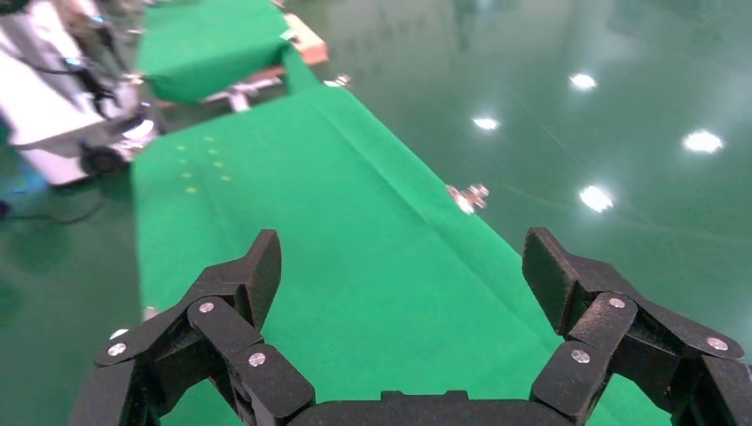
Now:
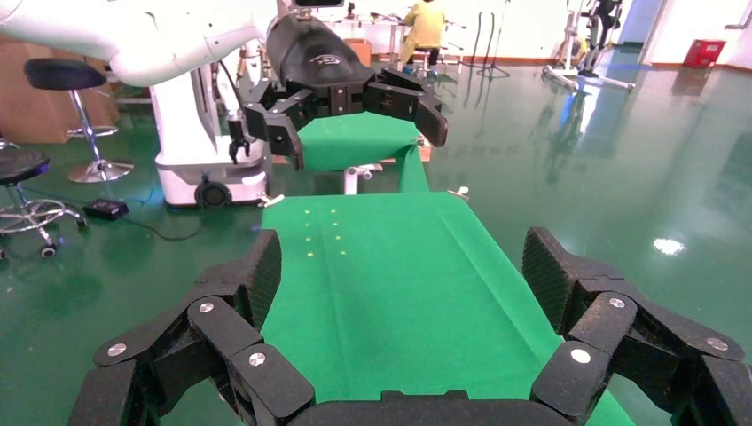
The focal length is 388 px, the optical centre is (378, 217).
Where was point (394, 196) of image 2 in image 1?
[272, 104]
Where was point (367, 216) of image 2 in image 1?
[246, 133]
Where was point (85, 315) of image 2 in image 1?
[6, 324]
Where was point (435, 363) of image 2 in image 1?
[330, 254]
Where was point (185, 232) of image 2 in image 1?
[86, 210]
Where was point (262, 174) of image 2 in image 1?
[148, 122]
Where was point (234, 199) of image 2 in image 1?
[128, 159]
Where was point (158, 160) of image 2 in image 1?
[15, 141]
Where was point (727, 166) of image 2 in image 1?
out of view
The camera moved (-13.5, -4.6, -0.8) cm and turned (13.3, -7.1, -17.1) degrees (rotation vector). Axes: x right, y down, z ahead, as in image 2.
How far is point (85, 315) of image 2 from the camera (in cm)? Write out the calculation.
In image 1: (6, 324)
Lens distortion: small
Without the rotation = (6, 324) rotated by (-13.3, 7.1, 17.1) degrees = (45, 303)
Shift in x = 45 − 85 = -40 px
Pixels from centre = 45 − 378 = -333 px
Depth = (focal length × move right − pixels from centre × move ahead) / shift = (388 × (-13.5) − (-333) × (-0.8)) / (-40) = (-5238 − 266.4) / (-40) = -5504.4 / (-40) = 137.6 cm
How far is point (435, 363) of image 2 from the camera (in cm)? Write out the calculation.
In image 1: (330, 254)
Lens distortion: small
Without the rotation = (330, 254) rotated by (-13.3, 7.1, 17.1) degrees = (354, 337)
Shift in x = 354 − 435 = -81 px
Pixels from centre = 354 − 378 = -24 px
Depth = (focal length × move right − pixels from centre × move ahead) / shift = (388 × (-13.5) − (-24) × (-0.8)) / (-81) = (-5238 − 19.2) / (-81) = -5257.2 / (-81) = 64.9 cm
